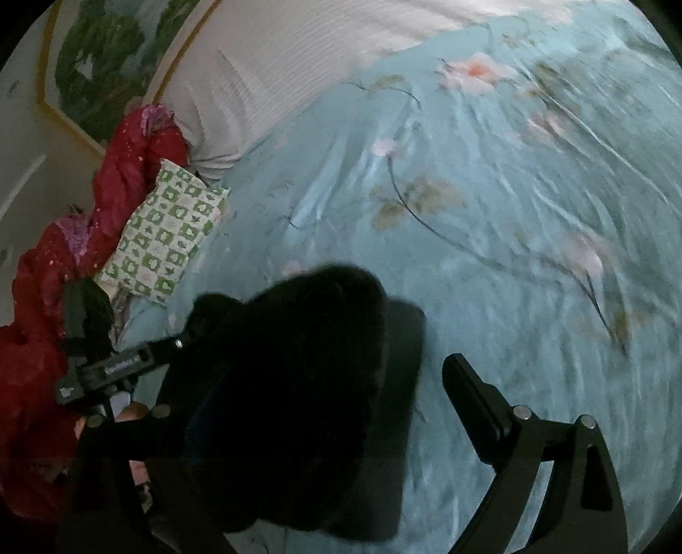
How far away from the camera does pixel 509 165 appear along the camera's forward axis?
0.160m

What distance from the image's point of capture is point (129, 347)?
0.444 meters

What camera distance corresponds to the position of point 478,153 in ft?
0.615

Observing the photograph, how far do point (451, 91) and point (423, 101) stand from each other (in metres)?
0.038

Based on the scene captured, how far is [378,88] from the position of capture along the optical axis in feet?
1.087

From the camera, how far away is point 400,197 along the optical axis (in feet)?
0.715

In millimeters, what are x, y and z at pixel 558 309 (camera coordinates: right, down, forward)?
(105, 15, 98)

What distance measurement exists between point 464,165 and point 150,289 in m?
0.634

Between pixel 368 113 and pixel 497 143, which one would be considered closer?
pixel 497 143

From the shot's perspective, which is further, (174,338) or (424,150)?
(424,150)

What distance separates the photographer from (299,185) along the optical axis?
363 millimetres

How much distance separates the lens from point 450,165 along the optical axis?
200mm

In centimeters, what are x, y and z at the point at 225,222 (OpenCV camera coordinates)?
(-24.4, -11.5, 52.2)

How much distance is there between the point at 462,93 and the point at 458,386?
0.308 meters

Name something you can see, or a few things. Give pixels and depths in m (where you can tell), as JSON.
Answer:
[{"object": "pants", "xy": [301, 342]}, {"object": "red garment", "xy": [38, 299]}, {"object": "green-and-white patterned pillow", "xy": [165, 239], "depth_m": 0.532}]

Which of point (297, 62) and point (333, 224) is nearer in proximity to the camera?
point (333, 224)

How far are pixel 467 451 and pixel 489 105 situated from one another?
0.976ft

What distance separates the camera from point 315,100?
44.2 centimetres
